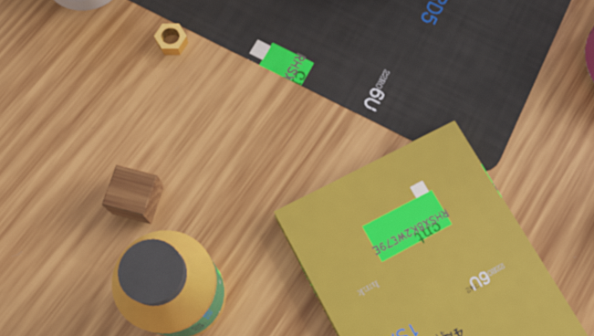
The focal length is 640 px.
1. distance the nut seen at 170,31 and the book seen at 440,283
25.3 cm
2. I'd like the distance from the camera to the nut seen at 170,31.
45.5 cm
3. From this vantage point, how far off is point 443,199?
41.7 cm
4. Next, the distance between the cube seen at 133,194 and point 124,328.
8.4 cm
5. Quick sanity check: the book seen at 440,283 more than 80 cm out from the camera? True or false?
false
